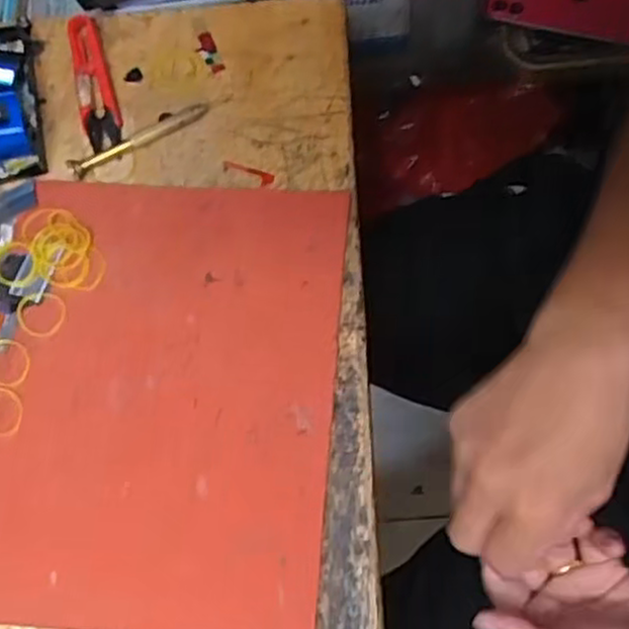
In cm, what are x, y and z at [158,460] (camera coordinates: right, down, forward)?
(-8.5, 8.0, 41.9)

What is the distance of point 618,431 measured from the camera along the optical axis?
1.169 feet

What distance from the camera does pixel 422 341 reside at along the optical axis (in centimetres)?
66.3

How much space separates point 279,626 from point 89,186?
281 millimetres

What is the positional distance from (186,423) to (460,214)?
36.6 centimetres

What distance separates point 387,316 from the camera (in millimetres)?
671

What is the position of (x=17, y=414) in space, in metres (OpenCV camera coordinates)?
(-0.167, 0.056, 0.438)

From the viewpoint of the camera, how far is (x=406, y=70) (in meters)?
0.660

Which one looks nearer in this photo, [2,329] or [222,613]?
[222,613]

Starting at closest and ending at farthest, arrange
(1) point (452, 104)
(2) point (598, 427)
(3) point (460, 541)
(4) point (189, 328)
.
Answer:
(2) point (598, 427)
(3) point (460, 541)
(4) point (189, 328)
(1) point (452, 104)

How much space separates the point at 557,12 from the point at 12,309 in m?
0.451

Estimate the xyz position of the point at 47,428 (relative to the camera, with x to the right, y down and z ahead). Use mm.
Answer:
(-149, 64, 433)

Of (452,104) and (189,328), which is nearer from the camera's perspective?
(189,328)

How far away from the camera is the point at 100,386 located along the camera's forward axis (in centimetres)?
43.6

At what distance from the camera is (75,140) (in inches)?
19.00

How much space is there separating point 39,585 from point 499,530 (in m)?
0.244

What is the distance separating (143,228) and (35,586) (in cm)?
20.7

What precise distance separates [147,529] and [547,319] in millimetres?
242

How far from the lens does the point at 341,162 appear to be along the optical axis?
456mm

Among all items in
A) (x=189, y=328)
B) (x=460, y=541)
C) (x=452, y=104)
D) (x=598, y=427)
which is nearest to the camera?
(x=598, y=427)

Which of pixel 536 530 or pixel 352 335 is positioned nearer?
pixel 536 530

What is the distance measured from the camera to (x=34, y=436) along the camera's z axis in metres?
0.433

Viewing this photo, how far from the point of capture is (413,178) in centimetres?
91.9
